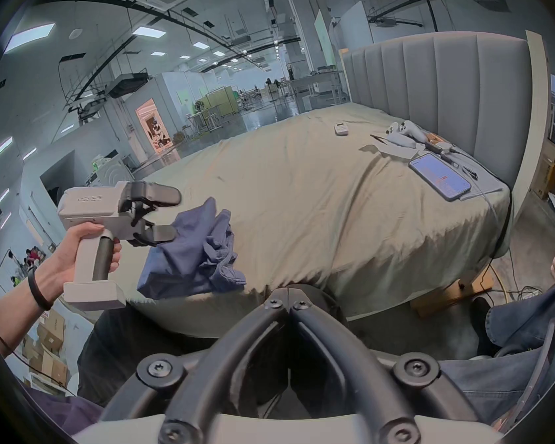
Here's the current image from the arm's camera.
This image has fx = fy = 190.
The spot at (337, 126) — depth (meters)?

Looks like 0.69 m.

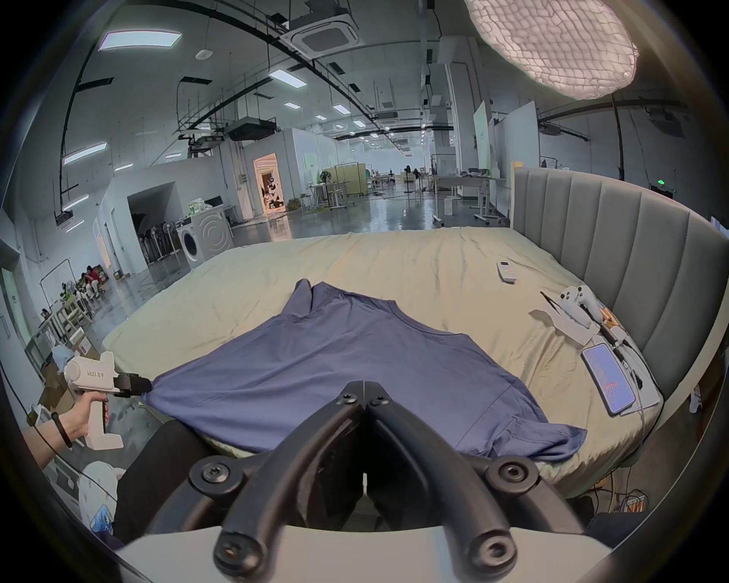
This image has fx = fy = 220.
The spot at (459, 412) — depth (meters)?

Looks like 0.25 m.

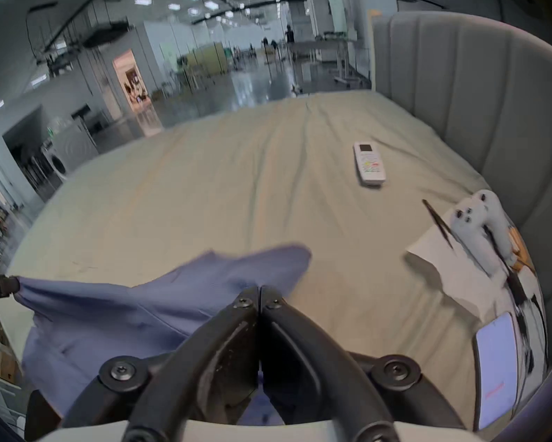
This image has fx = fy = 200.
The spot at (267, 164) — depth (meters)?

Looks like 0.43 m.

